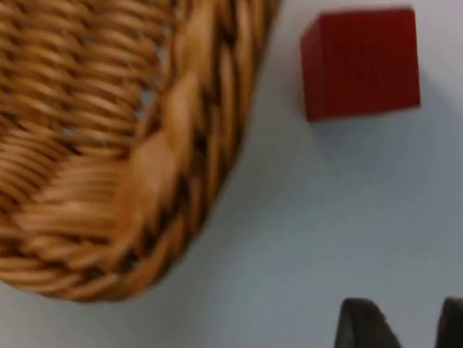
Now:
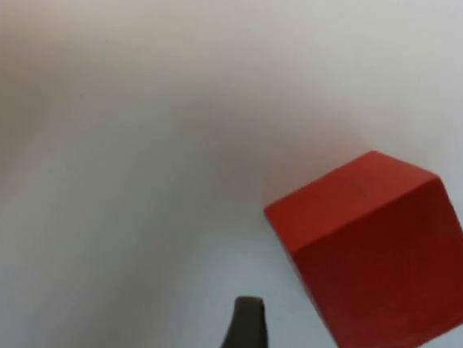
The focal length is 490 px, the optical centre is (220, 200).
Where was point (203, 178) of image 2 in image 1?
[304, 20]
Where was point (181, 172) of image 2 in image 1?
[290, 16]
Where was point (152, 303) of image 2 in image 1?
[268, 106]
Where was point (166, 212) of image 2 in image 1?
[279, 43]
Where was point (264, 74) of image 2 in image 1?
out of view
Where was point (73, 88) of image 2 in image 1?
out of view
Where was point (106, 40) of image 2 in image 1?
out of view
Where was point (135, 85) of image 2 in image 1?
out of view
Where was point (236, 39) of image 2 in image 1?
out of view
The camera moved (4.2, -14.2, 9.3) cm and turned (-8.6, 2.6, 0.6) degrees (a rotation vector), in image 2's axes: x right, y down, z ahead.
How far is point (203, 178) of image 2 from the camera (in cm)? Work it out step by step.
Same point in image 1: (304, 20)
Lens distortion: small
With the camera's turn undone = (304, 20) rotated by (8.6, -2.6, -0.6) degrees = (284, -68)
Parallax in y = -68 - 178 = -246 px
Pixels from centre = -68 - 200 = -268 px
Depth = (focal length * move down - pixels from centre * move ahead) / parallax = (490 * (-14.2) - (-268) * 9.3) / (-246) = (-6958 - (-2492.4)) / (-246) = -4465.6 / (-246) = 18.2 cm
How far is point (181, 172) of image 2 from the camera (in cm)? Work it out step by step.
Same point in image 1: (290, 16)
Lens distortion: small
With the camera's turn undone = (290, 16) rotated by (8.6, -2.6, -0.6) degrees = (269, -73)
Parallax in y = -73 - 172 = -245 px
Pixels from centre = -73 - 200 = -273 px
Depth = (focal length * move down - pixels from centre * move ahead) / parallax = (490 * (-14.2) - (-273) * 9.3) / (-245) = (-6958 - (-2538.9)) / (-245) = -4419.1 / (-245) = 18.0 cm
